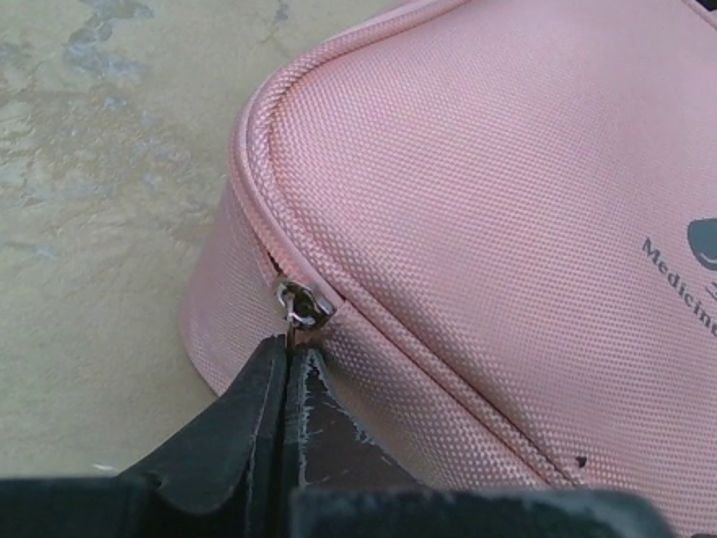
Judging by eye, pixel <618, 246> is 17.6 cm from the camera.
The camera depth at pixel <626, 437> is 15.3 cm.
The estimated depth of pixel <580, 116> from the camera is 19.2 cm.
The distance from the camera to pixel <602, 379> is 15.6 cm.
Comparing pixel <475, 286> with pixel <75, 204>, the nearer to the camera is pixel <475, 286>.
Pixel <259, 470> is at a depth of 8.0 cm.
